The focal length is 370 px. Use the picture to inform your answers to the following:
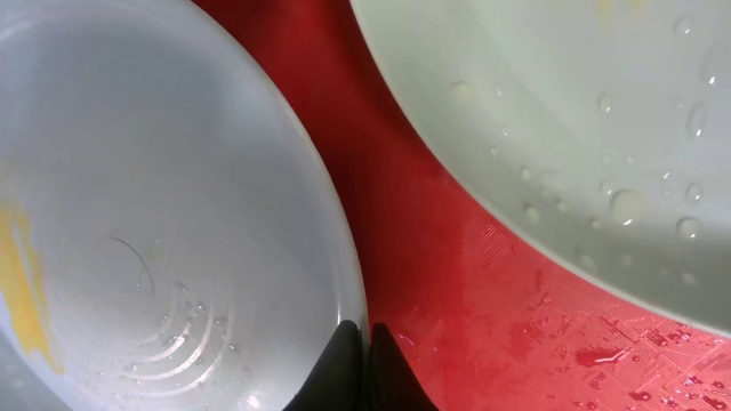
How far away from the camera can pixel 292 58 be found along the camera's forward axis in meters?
0.099

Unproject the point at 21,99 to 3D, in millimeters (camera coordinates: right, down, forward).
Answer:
(-109, -33, 117)

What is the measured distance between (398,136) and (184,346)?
0.329ft

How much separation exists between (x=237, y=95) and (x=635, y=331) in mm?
120

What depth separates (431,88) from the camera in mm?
82

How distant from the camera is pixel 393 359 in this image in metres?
0.071

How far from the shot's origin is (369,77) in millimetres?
95

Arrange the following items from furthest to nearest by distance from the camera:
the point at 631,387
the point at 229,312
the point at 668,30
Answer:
the point at 229,312 > the point at 631,387 > the point at 668,30

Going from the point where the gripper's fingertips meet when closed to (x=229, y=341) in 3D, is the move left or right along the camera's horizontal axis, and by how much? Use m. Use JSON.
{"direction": "left", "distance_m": 0.044}

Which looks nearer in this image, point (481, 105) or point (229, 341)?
point (481, 105)

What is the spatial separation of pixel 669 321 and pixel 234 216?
0.118 meters

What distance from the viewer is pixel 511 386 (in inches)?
4.04

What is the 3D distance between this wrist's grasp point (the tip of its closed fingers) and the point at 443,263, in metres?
0.030

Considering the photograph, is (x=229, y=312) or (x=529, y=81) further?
(x=229, y=312)

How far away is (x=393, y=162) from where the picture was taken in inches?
3.86

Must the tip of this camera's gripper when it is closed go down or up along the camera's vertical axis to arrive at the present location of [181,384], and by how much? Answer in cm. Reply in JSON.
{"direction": "down", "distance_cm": 2.8}

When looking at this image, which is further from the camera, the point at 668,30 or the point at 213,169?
the point at 213,169

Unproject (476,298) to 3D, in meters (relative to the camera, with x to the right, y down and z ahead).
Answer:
(0.031, 0.026, 0.100)

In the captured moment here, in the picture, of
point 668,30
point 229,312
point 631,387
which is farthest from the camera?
point 229,312

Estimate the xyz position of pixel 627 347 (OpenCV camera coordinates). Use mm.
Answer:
(67, 36, 93)

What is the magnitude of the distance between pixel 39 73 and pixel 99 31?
0.028 meters

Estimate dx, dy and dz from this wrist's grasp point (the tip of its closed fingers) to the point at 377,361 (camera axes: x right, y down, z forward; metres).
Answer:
(0.003, -0.005, -0.024)

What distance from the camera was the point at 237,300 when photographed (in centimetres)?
11.7

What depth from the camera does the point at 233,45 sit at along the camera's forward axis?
0.330 ft

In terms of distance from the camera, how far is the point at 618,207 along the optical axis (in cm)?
8.3

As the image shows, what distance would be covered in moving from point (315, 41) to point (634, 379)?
120 millimetres
